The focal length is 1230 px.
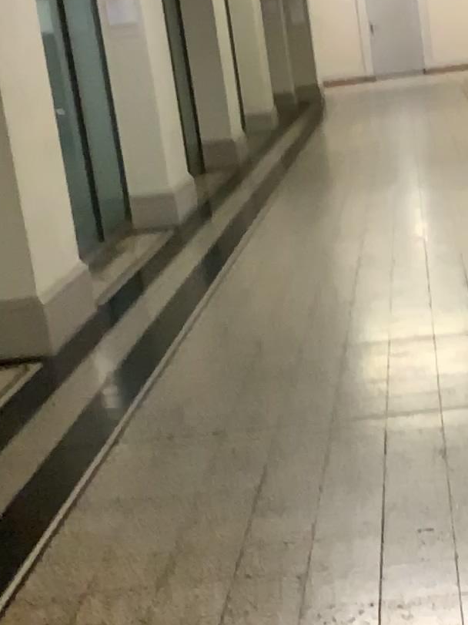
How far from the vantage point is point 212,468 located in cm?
418

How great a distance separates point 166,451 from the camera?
14.5 feet

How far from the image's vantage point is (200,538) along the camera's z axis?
11.9 ft

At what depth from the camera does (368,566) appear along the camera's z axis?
3288mm
